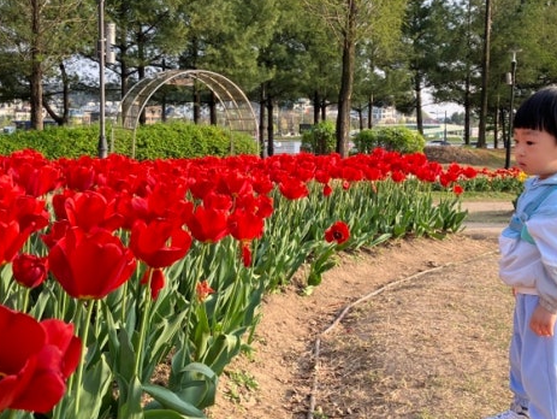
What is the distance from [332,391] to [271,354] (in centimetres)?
48

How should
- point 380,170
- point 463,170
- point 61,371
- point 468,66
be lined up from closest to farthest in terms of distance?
point 61,371 < point 380,170 < point 463,170 < point 468,66

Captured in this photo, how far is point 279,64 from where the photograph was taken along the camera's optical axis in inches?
1237

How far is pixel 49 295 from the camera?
2.38 meters

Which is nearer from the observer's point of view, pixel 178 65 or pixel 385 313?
pixel 385 313

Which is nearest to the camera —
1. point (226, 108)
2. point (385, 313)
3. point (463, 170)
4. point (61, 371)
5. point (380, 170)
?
point (61, 371)

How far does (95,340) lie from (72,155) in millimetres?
13603

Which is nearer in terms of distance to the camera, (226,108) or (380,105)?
(226,108)

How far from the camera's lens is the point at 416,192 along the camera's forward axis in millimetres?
8427

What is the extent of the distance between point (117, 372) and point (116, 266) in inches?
32.0

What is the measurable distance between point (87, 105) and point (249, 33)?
1074cm

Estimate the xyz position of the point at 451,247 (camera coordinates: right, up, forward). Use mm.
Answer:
(2044, -444, 8125)

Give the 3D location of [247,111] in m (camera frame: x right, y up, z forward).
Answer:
(-0.87, 2.71, 18.68)

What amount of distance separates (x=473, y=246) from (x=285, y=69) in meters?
24.1

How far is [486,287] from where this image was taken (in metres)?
5.97

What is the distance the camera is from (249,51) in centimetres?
2771

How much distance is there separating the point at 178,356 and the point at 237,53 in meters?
25.1

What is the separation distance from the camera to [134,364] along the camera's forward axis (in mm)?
2080

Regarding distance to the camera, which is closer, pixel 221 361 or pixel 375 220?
pixel 221 361

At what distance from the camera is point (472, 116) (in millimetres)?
45780

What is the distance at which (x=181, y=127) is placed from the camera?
17673 millimetres

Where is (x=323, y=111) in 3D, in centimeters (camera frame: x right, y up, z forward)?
(235, 520, 3594)

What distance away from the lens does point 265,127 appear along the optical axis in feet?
118
